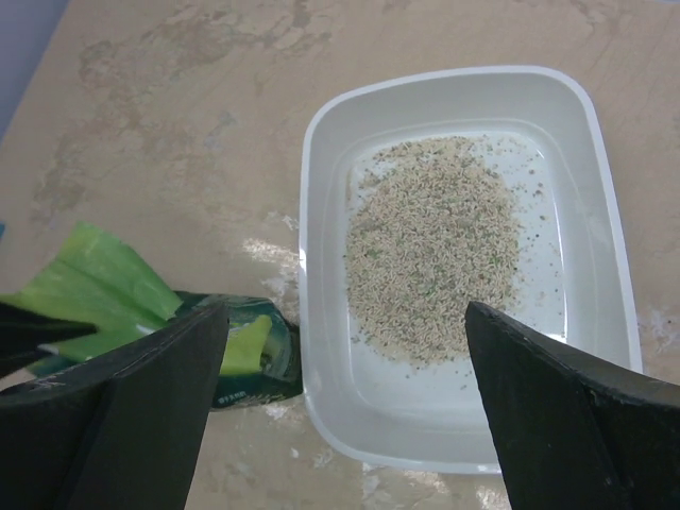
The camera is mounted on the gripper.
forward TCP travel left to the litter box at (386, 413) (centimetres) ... 7.0
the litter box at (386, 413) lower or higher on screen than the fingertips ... lower
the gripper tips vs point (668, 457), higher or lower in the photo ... higher
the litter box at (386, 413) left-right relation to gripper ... right
